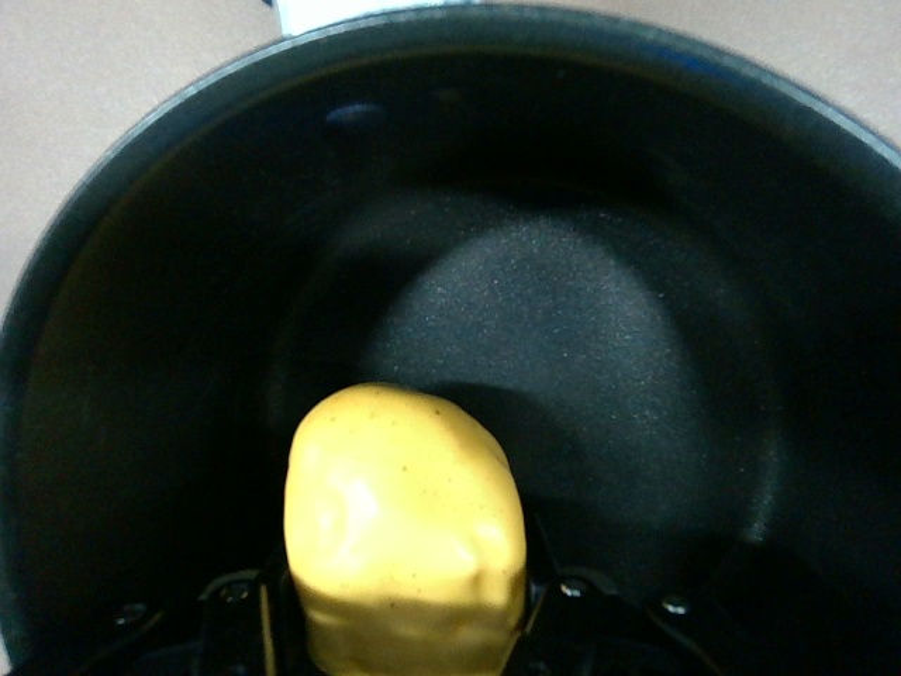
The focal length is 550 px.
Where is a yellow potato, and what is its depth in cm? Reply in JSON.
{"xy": [404, 534], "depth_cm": 11.1}
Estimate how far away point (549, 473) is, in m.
0.163
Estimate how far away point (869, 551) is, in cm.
11.2
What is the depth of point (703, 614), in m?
0.102
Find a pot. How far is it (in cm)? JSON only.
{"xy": [580, 226], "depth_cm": 15.0}
